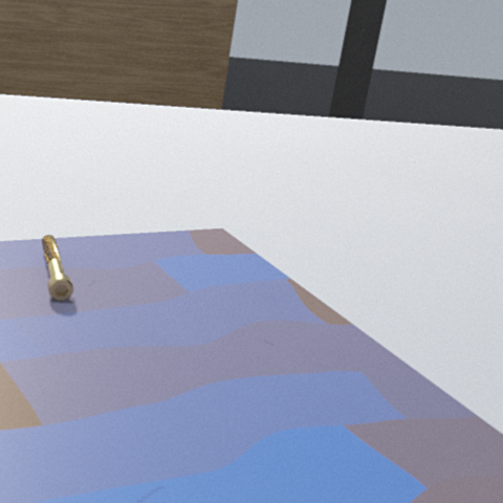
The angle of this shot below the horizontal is 21 deg.
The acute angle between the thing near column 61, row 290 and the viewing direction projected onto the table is 20 deg.
